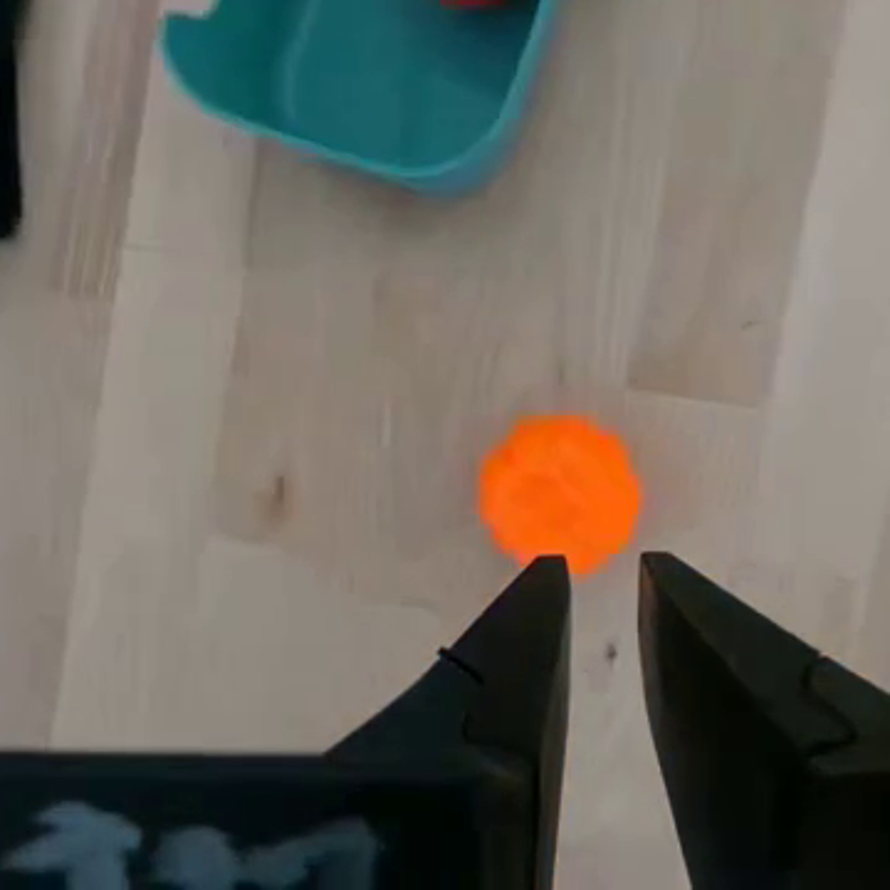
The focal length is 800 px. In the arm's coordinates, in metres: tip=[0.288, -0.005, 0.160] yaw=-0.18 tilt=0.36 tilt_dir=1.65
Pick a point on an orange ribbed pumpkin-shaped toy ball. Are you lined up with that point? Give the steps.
Orange ribbed pumpkin-shaped toy ball: at (559, 485)
Where the gripper would land: (599, 494)
Error right in the picture ≈ -0.013 m
Error up in the picture ≈ 0.004 m
Picture right, in the arm's axes = (cos(yaw), sin(yaw)) = (cos(-0.18), sin(-0.18)) = (0.984, -0.179)
Picture up, in the arm's axes = (-sin(yaw), cos(yaw)) = (0.179, 0.984)
Move = error right × picture right + error up × picture up = -0.013 × (0.984, -0.179) + 0.004 × (0.179, 0.984) = (-0.012, 0.006) m
Goal = tip + move = (0.288, -0.005) + (-0.012, 0.006) = (0.276, 0.001) m
Distance to move = √((-0.012)² + 0.006²) = 0.013 m
Lined up (within 0.02 m)? 0.013 < 0.02, so yes
